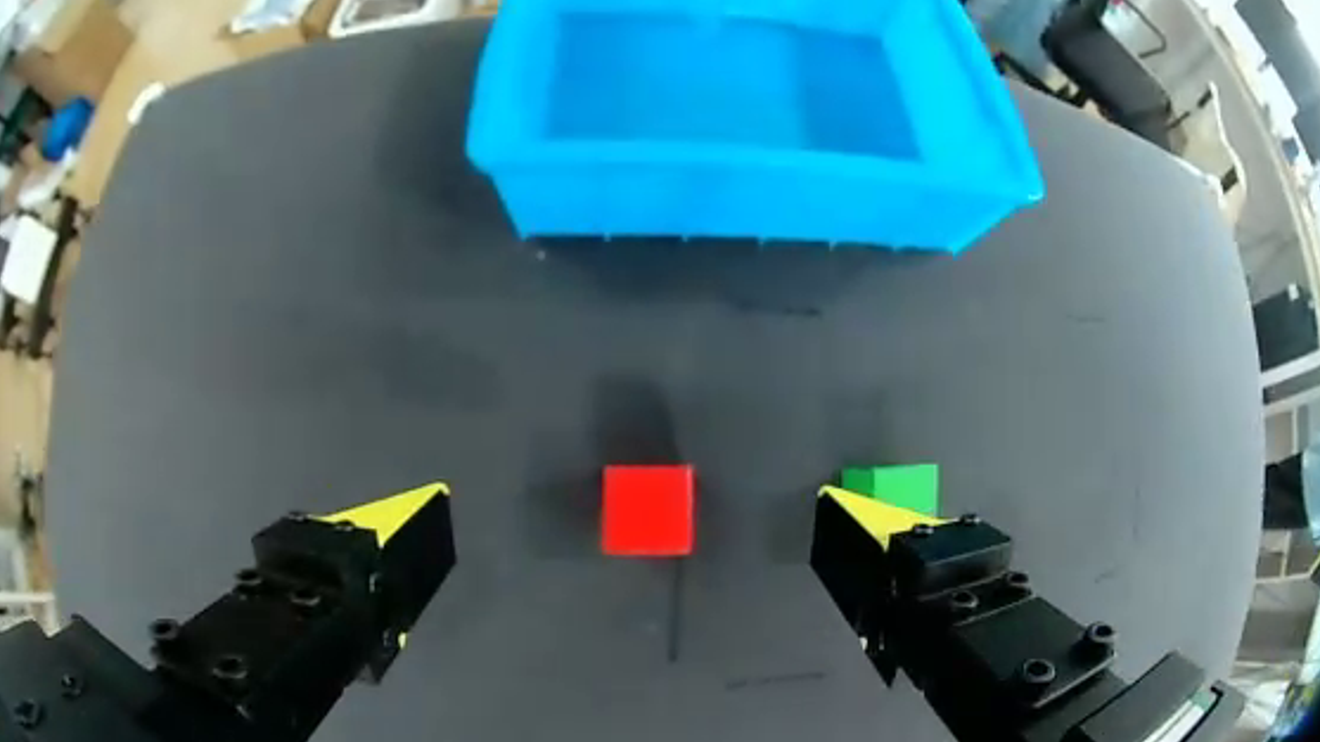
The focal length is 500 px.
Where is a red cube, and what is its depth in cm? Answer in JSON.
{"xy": [648, 508], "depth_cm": 16.0}
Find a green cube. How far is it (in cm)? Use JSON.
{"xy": [894, 484], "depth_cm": 16.1}
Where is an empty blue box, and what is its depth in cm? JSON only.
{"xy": [740, 86], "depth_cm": 24.7}
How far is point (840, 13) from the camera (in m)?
0.246
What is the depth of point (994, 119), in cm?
17.4
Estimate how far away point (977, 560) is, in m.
0.052
